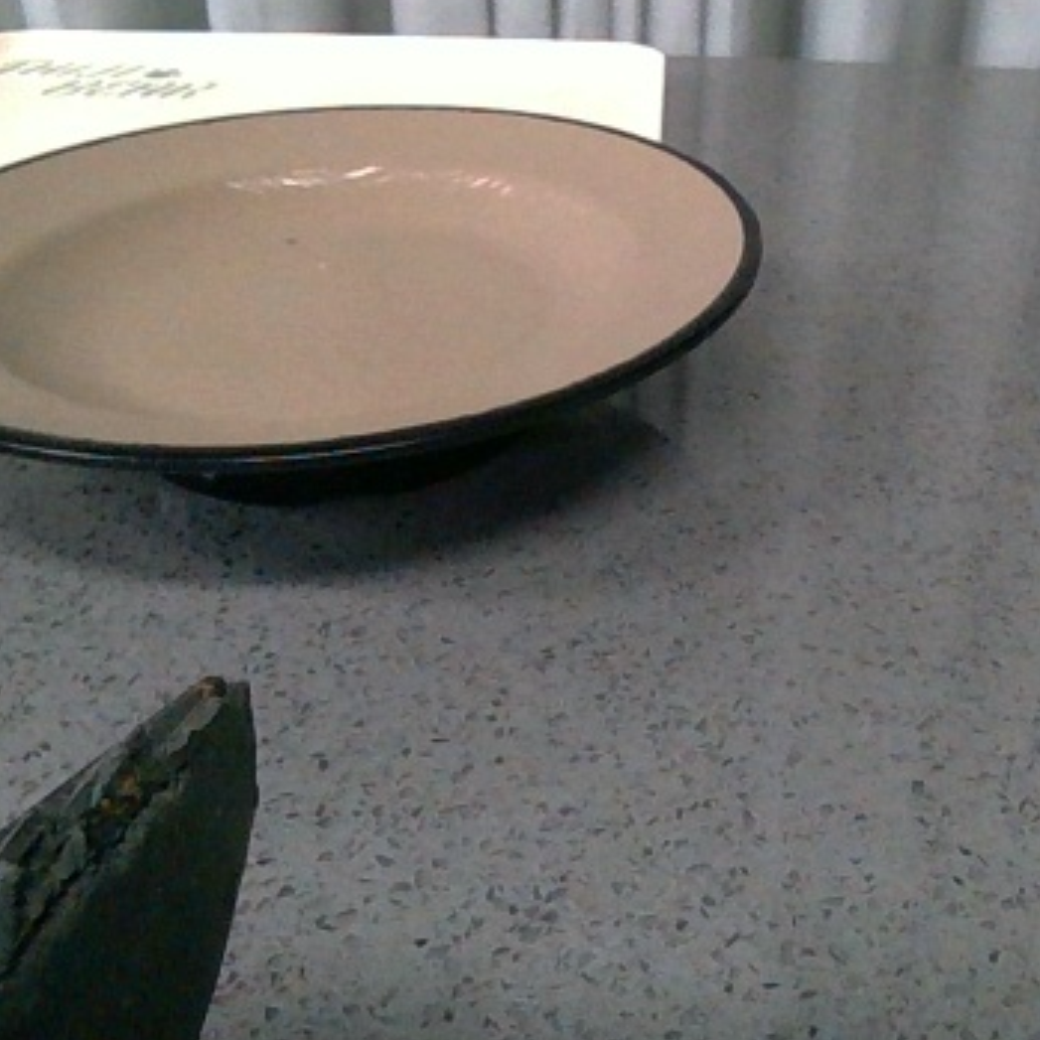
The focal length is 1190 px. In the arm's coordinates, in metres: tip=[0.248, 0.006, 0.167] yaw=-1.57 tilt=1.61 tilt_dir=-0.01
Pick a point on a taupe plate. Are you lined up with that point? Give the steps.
Taupe plate: at (263, 293)
Spot straight below the gripper: below the image
Offset right in the image ≈ -0.111 m
Offset up in the image ≈ 0.246 m
Image right, in the arm's axes = (cos(yaw), sin(yaw)) = (cos(-1.57), sin(-1.57)) = (0.001, -1.000)
Image up, in the arm's axes = (-sin(yaw), cos(yaw)) = (1.000, 0.001)
Move = offset right × image right + offset up × image up = -0.111 × (0.001, -1.000) + 0.246 × (1.000, 0.001) = (0.246, 0.111) m
New position = tip + move = (0.248, 0.006) + (0.246, 0.111) = (0.494, 0.117) m
Length of the move = √(0.246² + 0.111²) = 0.270 m
Lined up (within 0.02 m)? 0.270 ≥ 0.02, so no
